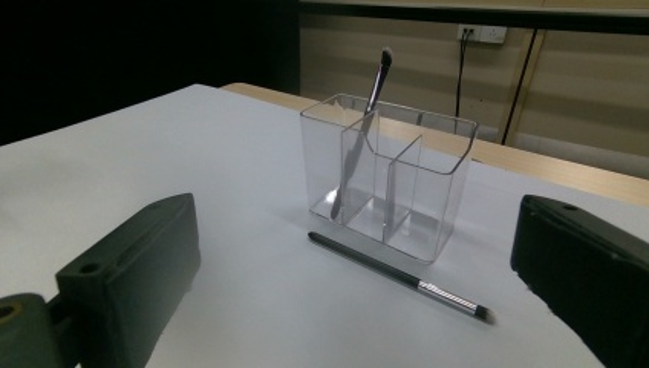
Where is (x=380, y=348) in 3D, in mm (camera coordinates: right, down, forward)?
(36, 104, 208)

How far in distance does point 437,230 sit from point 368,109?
116mm

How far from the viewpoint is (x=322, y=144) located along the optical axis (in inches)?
10.71

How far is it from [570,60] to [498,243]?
4.095ft

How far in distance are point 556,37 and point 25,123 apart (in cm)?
162.4

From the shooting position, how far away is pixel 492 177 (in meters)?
0.361

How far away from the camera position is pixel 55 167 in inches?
16.39

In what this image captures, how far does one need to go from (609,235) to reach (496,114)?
5.034 ft

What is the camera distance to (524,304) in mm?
230

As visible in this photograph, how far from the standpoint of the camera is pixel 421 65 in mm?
1472

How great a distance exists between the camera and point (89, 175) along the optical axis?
39.7 cm

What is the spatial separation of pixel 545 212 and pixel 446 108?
155.8 cm

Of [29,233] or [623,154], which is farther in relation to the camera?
[623,154]

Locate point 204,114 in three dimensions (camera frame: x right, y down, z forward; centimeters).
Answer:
(-19.6, -11.3, 54.5)

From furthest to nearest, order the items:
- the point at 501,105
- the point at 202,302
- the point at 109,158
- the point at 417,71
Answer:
the point at 417,71 > the point at 501,105 > the point at 109,158 > the point at 202,302

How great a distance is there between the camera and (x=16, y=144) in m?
0.478

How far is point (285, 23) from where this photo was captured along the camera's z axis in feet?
4.350

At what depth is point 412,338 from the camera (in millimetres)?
213

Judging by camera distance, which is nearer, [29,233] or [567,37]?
[29,233]

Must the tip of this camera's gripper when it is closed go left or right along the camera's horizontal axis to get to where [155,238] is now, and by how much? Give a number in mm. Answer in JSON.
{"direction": "left", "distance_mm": 44}

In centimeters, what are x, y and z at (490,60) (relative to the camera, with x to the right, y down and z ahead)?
(66.3, -48.7, 131.5)

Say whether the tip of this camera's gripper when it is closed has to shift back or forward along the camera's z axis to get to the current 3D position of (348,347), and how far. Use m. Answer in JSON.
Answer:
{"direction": "forward", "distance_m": 0.097}

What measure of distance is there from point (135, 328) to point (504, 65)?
1521 mm

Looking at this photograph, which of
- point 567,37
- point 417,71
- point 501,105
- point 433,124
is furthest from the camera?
point 417,71

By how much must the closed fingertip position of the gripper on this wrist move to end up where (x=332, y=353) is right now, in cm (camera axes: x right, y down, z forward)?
(-0.3, 10.0, 9.5)

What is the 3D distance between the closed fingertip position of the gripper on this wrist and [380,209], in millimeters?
158

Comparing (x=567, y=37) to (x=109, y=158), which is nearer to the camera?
(x=109, y=158)
